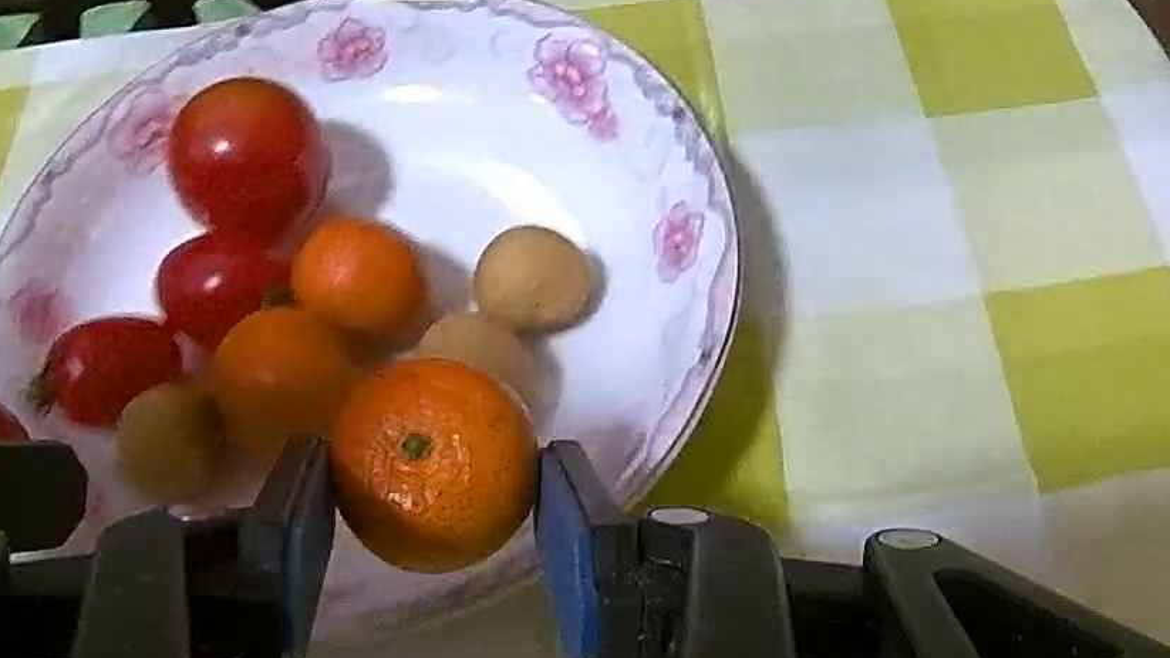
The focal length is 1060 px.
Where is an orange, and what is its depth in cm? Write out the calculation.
Position in the image: (434, 465)
Opposite edges: (415, 356), (457, 569)
Size in pixels = sqrt((457 - 415)^2 + (569 - 356)^2) = 217 px
Physical size ≈ 3.0 cm
Depth = focal length * physical size / size in pixels = 1060 * 3.0 / 217 = 14.7 cm
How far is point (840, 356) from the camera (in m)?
0.234
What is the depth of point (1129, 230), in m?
0.232
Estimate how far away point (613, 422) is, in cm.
21.7
